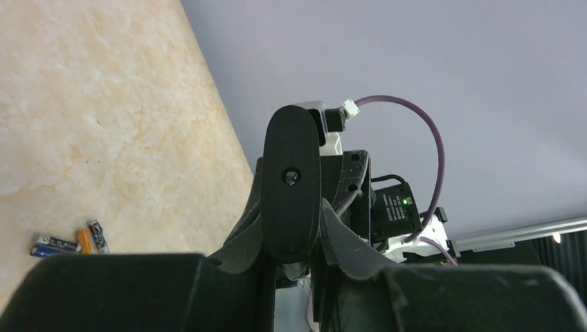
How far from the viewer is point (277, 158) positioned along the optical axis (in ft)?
0.281

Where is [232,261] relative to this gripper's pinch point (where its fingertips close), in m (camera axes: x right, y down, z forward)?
(-0.017, 0.005, -0.073)

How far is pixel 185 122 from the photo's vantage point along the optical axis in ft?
1.877

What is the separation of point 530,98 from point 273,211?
0.815 m

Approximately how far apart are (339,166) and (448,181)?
2.076ft

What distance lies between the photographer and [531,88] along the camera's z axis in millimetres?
666

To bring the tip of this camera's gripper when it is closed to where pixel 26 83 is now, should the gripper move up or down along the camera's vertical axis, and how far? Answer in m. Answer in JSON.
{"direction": "up", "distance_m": 0.108}

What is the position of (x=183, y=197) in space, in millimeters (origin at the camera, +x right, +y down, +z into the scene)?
(-196, 54, 511)

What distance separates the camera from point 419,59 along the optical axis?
0.685 m

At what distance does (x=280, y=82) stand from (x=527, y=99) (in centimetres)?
57.8

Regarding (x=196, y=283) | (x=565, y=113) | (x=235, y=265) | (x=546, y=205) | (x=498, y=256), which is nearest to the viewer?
(x=196, y=283)

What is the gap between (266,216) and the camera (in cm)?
8.3

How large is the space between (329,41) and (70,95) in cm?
53.3

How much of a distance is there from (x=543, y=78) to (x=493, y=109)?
0.112m

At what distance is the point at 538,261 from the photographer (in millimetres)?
858

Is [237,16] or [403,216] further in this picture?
[237,16]

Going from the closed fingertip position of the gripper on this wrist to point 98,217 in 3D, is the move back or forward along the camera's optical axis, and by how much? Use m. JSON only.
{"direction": "forward", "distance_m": 0.205}

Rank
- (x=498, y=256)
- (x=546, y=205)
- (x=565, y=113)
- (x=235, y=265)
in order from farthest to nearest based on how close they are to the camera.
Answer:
(x=498, y=256) → (x=546, y=205) → (x=565, y=113) → (x=235, y=265)

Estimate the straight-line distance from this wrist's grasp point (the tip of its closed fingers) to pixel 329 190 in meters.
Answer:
0.098

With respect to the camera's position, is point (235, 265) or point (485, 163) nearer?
point (235, 265)

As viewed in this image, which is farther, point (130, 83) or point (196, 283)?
point (130, 83)

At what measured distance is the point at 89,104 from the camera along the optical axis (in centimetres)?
38.2

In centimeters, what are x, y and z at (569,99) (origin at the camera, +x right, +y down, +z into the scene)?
(60.6, -14.8, 66.2)

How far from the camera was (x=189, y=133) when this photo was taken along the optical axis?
57.6 centimetres

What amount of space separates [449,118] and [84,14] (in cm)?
73.9

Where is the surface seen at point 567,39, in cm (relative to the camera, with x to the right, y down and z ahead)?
(56.4, -26.7, 62.1)

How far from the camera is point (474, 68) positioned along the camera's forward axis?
0.671 metres
